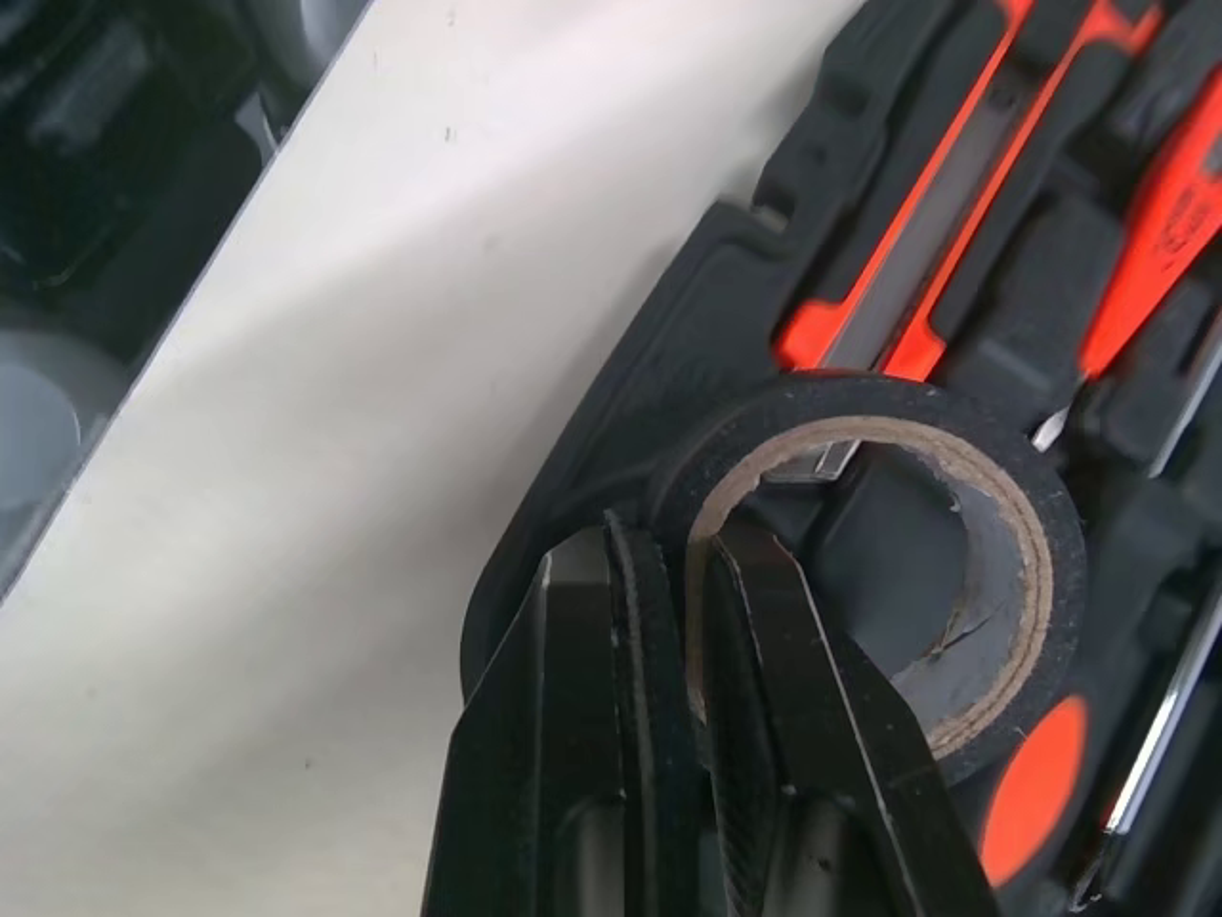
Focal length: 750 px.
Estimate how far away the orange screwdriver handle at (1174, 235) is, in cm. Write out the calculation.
Real span ≈ 1.6 cm
Opposite edges: (1133, 212), (1201, 251)
Span in the image = √((1201 - 1133)² + (251 - 212)²) = 78 px
Distance = focal length × real span / span in the image = 750 × 1.6 / 78 = 15.4 cm
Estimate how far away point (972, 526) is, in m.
0.115
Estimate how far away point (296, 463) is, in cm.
14.9
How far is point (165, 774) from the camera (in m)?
0.136
